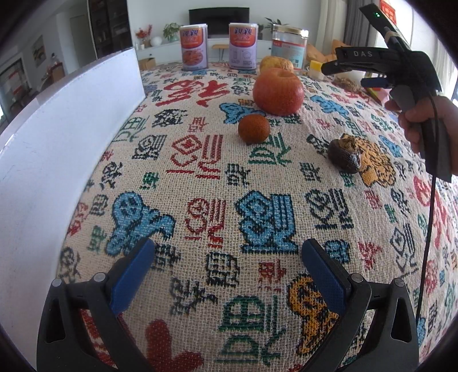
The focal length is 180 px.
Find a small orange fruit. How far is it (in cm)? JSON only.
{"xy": [254, 128], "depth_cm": 15.9}
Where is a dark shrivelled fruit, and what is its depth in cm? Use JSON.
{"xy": [345, 156], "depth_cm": 14.0}
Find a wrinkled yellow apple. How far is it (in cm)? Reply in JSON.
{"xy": [276, 63], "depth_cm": 26.5}
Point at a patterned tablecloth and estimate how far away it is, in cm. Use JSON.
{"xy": [200, 177], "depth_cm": 15.0}
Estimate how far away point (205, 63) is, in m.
0.347
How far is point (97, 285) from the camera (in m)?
0.054
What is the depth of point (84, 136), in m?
0.135
